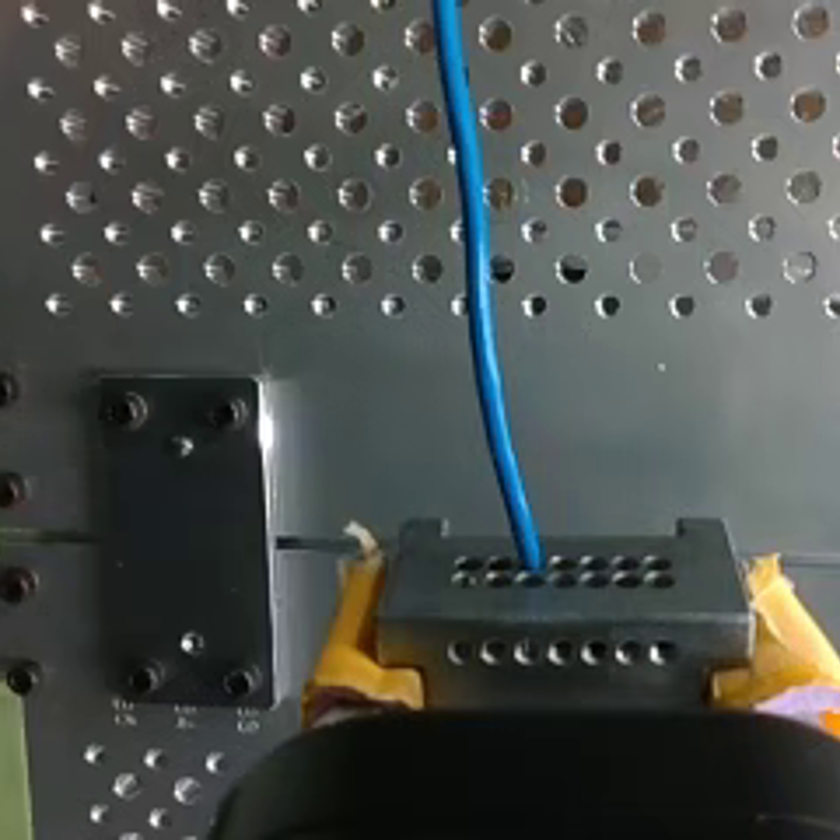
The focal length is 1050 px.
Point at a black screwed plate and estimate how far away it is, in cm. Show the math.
Pixel: (183, 533)
Endpoints: (172, 380), (189, 705)
Apparent size = √((189 − 172)² + (705 − 380)²) = 325 px
Real size ≈ 9.8 cm
Distance from the camera = focal length × real size ÷ apparent size = 1050 × 9.8 ÷ 325 = 31.7 cm
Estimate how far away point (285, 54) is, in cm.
28.5
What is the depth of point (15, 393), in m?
0.312
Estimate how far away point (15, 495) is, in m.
0.317
